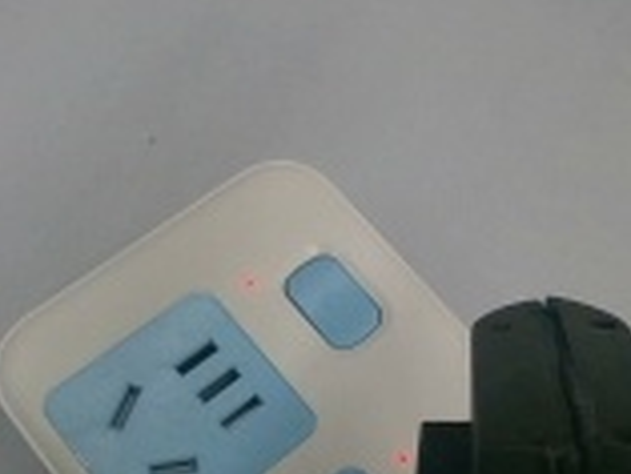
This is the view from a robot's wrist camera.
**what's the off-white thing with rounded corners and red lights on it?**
a power strip

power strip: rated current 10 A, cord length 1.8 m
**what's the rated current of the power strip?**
10 A

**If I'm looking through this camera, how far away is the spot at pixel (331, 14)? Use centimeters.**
around 22.7 centimeters

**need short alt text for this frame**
Wrist camera view of a power strip on a pale grey surface

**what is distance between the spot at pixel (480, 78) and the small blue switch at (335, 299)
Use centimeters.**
around 8.4 centimeters

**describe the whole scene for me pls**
An off-white power strip with blue parts sits at an angle on a plain pale grey surface, running off the bottom of the frame. Small red lights glow on it. A dark, grooved gripper finger comes in at the lower right.

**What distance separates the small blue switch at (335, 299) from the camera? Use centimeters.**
around 16.1 centimeters

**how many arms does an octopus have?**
eight

